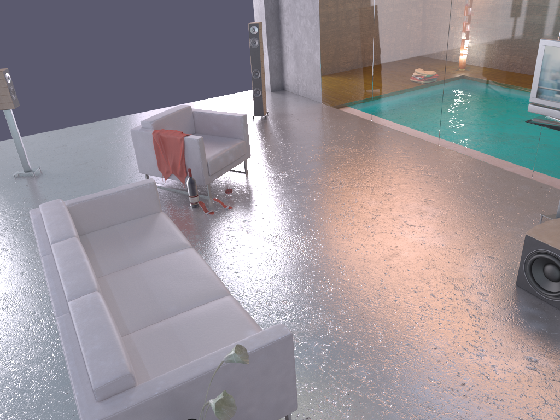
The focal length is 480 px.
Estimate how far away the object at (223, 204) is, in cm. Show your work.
Edge pixels: (213, 197), (232, 208)
Physical size ≈ 23.6 cm
Size in the image = sqrt((232 - 213)^2 + (208 - 197)^2) = 22 px
Distance from the camera = focal length * physical size / size in the image = 480 * 23.6 / 22 = 514.9 cm
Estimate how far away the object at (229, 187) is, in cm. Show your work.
Edge pixels: (225, 177), (230, 196)
Physical size ≈ 22.1 cm
Size in the image = sqrt((230 - 225)^2 + (196 - 177)^2) = 20 px
Distance from the camera = focal length * physical size / size in the image = 480 * 22.1 / 20 = 530.4 cm
